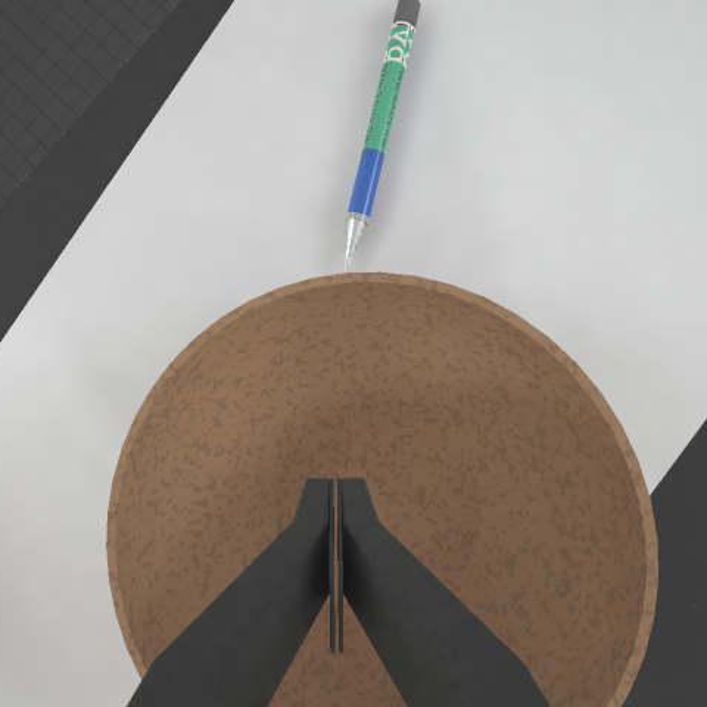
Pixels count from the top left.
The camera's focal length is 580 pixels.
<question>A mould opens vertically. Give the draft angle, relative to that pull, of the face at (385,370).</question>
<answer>~54°</answer>
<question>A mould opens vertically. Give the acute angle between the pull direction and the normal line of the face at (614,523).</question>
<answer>~73°</answer>
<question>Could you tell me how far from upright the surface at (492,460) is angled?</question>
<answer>~59°</answer>
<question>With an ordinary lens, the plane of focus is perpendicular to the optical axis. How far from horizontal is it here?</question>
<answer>~7°</answer>
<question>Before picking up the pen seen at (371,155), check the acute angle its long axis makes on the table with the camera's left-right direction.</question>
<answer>~77°</answer>
